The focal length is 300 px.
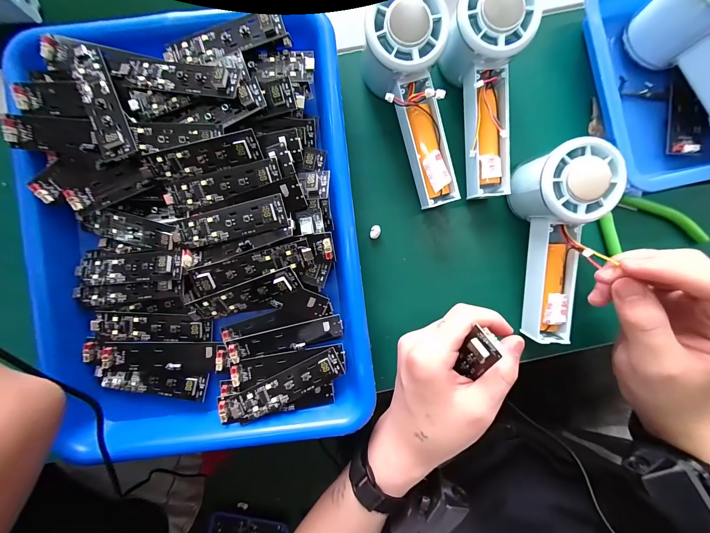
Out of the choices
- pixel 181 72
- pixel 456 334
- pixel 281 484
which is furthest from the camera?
pixel 281 484

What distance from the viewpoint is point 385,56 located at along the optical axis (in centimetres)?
20.8

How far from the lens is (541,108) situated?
0.282 m

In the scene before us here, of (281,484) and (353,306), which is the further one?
(281,484)

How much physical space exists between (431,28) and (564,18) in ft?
0.498

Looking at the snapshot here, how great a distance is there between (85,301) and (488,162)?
1.114ft

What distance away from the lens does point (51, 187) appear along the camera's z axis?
9.09 inches

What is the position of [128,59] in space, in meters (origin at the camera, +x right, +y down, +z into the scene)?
(-0.172, -0.157, 0.229)

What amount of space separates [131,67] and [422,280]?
285 mm

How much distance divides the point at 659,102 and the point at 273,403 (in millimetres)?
416

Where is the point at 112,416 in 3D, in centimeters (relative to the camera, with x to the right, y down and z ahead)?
(-20.6, 12.8, 25.5)

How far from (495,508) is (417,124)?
0.358 metres

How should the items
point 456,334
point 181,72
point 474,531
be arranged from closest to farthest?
point 456,334
point 181,72
point 474,531

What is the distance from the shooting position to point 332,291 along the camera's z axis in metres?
0.254

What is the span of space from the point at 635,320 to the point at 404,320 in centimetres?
15.3

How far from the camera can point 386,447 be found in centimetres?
23.6

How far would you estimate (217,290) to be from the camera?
23.1 centimetres

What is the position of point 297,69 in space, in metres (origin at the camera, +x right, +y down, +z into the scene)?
(-0.045, -0.152, 0.233)

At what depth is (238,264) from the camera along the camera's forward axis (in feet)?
0.741

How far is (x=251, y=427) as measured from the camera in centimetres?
24.1

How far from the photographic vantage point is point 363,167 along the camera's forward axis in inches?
10.67

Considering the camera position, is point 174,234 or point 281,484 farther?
point 281,484
